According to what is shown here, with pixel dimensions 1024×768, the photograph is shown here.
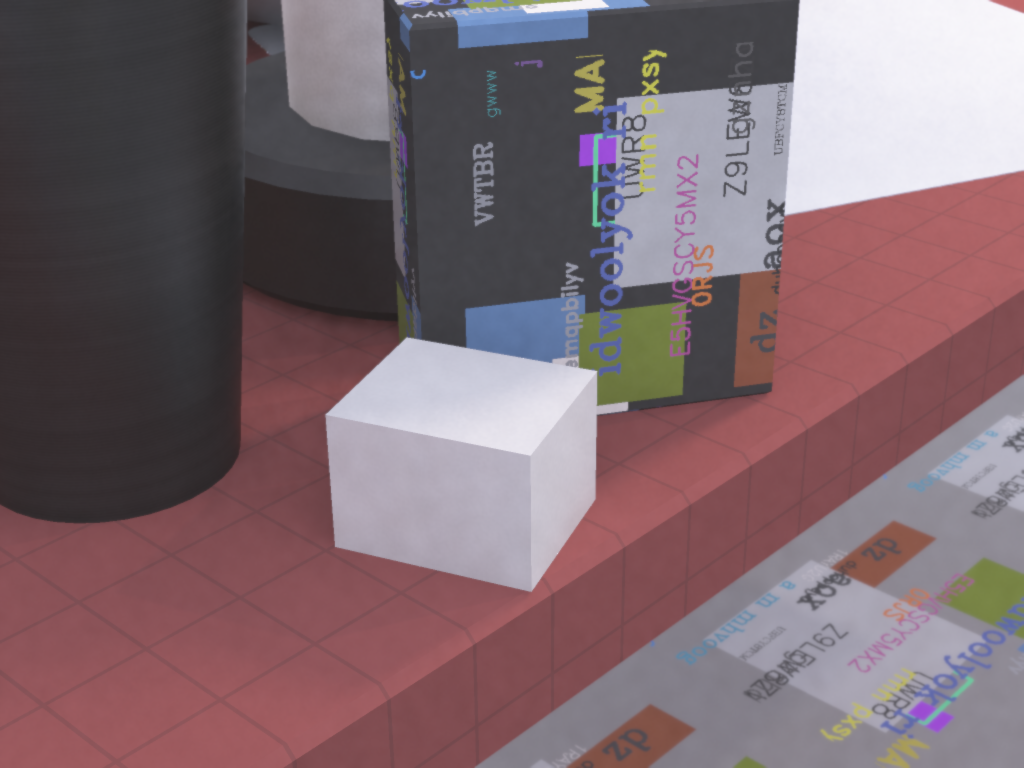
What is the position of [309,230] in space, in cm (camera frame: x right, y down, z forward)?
(-4.5, -3.4, 36.4)

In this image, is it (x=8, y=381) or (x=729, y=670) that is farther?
(x=729, y=670)

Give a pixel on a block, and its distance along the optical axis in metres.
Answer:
(464, 461), 0.272 metres

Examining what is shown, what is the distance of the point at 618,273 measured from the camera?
319 millimetres

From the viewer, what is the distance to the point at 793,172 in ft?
1.49

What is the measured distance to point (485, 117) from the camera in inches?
11.70

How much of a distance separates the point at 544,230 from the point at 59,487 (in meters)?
0.10

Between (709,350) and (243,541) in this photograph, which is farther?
(709,350)

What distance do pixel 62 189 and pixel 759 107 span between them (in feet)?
0.42

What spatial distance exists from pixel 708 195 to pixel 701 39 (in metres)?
0.03

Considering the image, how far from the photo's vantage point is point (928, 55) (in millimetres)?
550

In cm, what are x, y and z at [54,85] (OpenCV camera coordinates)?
(-7.1, -4.6, 25.3)

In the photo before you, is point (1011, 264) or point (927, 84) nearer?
point (1011, 264)

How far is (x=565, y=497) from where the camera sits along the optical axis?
28.8 centimetres

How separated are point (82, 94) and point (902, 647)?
4.406ft

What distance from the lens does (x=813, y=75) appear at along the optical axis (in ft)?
1.75

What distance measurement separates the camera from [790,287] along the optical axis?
0.39m

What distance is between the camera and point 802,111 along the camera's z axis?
50.0cm
